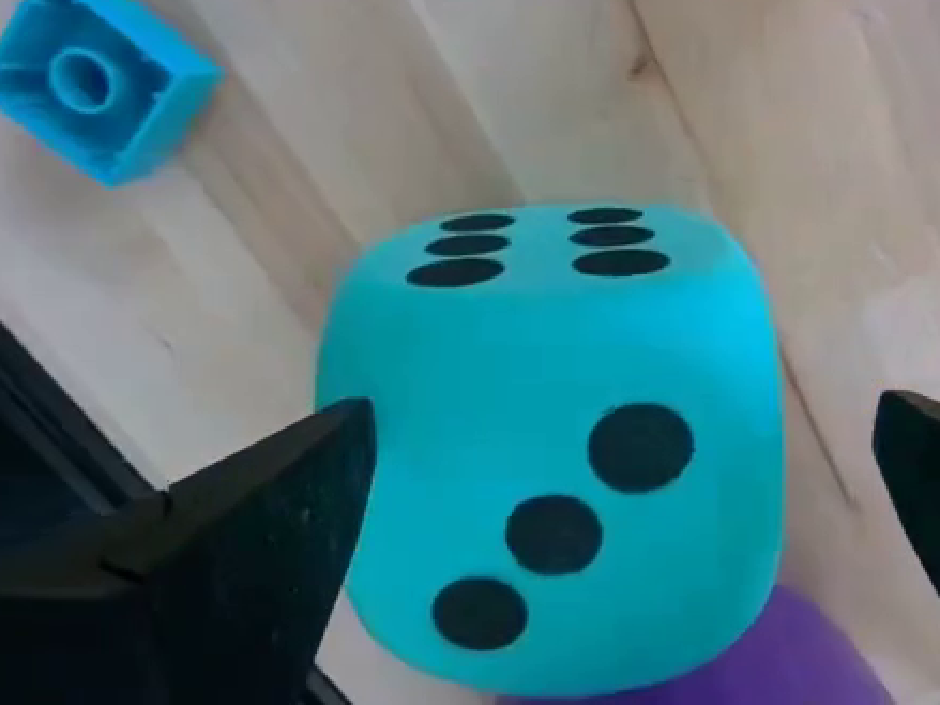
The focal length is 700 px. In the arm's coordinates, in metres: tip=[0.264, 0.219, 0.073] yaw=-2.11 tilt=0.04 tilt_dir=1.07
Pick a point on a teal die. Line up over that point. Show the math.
Teal die: at (547, 444)
Spot straight below the gripper: (642, 432)
Gap right in the picture ≈ -0.015 m
Gap up in the picture ≈ -0.002 m
Picture right, in the arm's axes = (cos(yaw), sin(yaw)) = (cos(-2.11), sin(-2.11)) = (-0.513, -0.858)
Picture up, in the arm's axes = (-sin(yaw), cos(yaw)) = (0.858, -0.513)
Move = gap right × picture right + gap up × picture up = -0.015 × (-0.513, -0.858) + (-0.002) × (0.858, -0.513) = (0.006, 0.014) m
Goal = tip + move = (0.264, 0.219) + (0.006, 0.014) = (0.270, 0.233) m
Length of the move = √(0.006² + 0.014²) = 0.015 m
Lined up already (within 0.02 m)? 0.015 < 0.02, so yes
